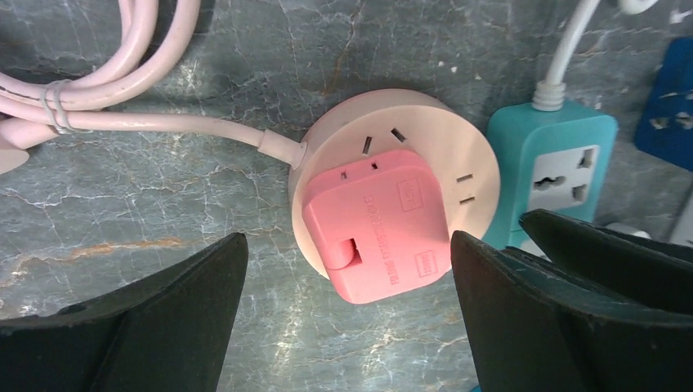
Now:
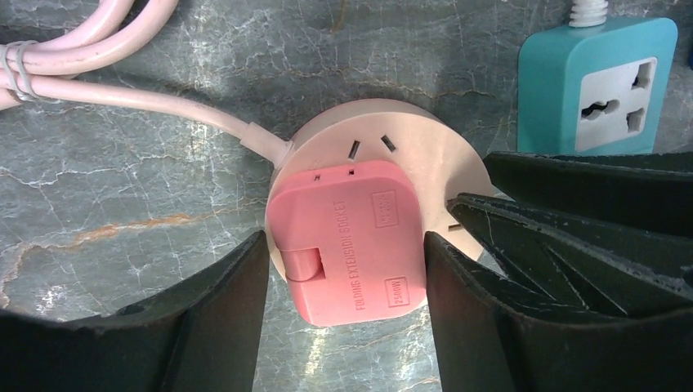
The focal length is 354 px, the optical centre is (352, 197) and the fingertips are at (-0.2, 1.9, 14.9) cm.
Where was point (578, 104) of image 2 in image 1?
[532, 177]
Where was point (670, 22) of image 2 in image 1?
[611, 119]
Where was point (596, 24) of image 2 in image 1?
[554, 110]
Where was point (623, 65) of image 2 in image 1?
[571, 149]
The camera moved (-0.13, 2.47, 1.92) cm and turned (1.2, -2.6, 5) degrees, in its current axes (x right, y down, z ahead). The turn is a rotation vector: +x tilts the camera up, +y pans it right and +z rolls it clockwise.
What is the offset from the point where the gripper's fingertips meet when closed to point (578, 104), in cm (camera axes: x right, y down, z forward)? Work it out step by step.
In image 1: (532, 177)
Lens distortion: small
Corrected for the turn = (532, 177) rotated by (-1.2, 2.6, -5) degrees = (550, 167)
Shift in y = 167 - 104 = 63 px
Pixels from centre = 167 - 197 = -30 px
Depth = (focal length * move down - pixels from centre * move ahead) / shift = (354 * 2.47 - (-30) * 1.92) / 63 = (874.38 - (-57.6)) / 63 = 931.98 / 63 = 14.8 cm
Right of the camera: about 9.6 cm
Down from the camera: about -3.9 cm
From the fingertips = (right, down, depth) - fingertips = (9.6, -3.9, 14.8) - (-0.2, 1.9, 14.9) = (9.8, -5.8, -0.1) cm
Between the fingers? no
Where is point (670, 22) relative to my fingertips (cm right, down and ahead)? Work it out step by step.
In image 1: (611, 119)
Lens distortion: small
Corrected for the turn = (611, 119) rotated by (-1.2, 2.6, -5) degrees = (627, 101)
Shift in y = 101 - 22 = 79 px
Pixels from centre = 101 - 197 = -96 px
Depth = (focal length * move down - pixels from centre * move ahead) / shift = (354 * 2.47 - (-96) * 1.92) / 79 = (874.38 - (-184.32)) / 79 = 1058.7 / 79 = 13.4 cm
Right of the camera: about 12.2 cm
Down from the camera: about -6.7 cm
From the fingertips = (right, down, depth) - fingertips = (12.2, -6.7, 13.4) - (-0.2, 1.9, 14.9) = (12.4, -8.6, -1.5) cm
Between the fingers? no
